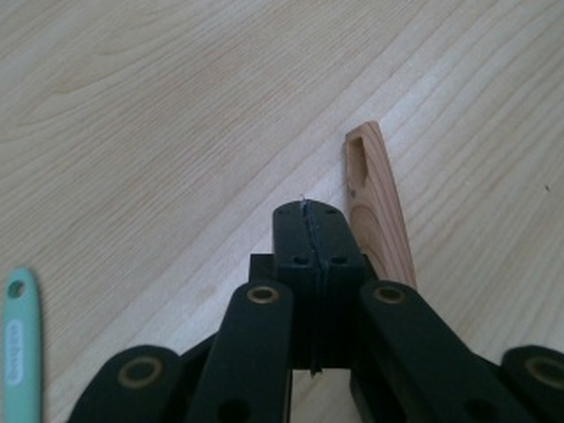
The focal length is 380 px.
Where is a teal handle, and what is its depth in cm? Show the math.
Pixel: (23, 344)
Endpoints: (2, 345), (41, 345)
Span in pixels = 41 − 2 = 39 px
True span ≈ 1.5 cm
Depth = focal length × true span / span in pixels = 380 × 1.5 / 39 = 14.6 cm
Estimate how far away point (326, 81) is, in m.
0.176
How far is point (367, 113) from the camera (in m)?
0.170
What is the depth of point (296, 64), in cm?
18.0
